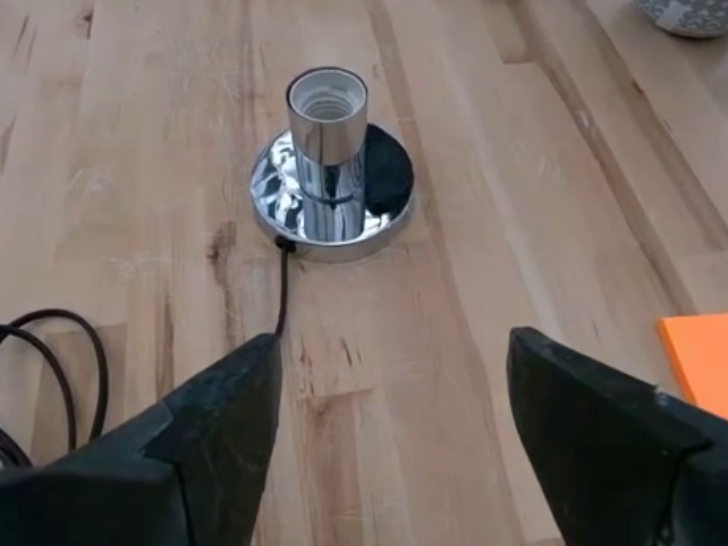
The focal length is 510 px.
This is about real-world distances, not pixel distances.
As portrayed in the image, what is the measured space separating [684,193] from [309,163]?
0.232 metres

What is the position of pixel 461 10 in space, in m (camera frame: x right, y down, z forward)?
(0.078, -0.211, 0.413)

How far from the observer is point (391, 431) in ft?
0.807

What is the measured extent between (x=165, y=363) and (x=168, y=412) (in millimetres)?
209

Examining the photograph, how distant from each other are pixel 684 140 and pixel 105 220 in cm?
37.6

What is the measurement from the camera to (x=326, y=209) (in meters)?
0.290

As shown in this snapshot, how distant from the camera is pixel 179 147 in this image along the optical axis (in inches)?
13.27

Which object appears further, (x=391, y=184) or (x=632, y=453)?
(x=391, y=184)

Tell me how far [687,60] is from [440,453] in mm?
345

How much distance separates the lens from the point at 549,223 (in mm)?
309

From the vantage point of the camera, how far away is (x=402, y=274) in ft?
0.953

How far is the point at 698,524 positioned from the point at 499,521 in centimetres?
19.0

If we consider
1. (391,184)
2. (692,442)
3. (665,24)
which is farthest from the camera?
(665,24)

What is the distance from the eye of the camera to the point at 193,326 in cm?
27.2

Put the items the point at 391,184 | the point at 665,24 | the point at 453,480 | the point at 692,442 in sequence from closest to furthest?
the point at 692,442
the point at 453,480
the point at 391,184
the point at 665,24

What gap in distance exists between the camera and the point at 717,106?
1.180ft

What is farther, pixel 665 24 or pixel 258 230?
pixel 665 24

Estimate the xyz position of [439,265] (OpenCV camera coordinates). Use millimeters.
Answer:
(42, -5, 294)

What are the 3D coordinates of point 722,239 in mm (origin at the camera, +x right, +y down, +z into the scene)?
(209, -19, 305)

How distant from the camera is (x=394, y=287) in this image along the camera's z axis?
286 mm

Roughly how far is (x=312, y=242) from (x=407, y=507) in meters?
0.142

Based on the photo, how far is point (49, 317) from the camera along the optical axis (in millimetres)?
274
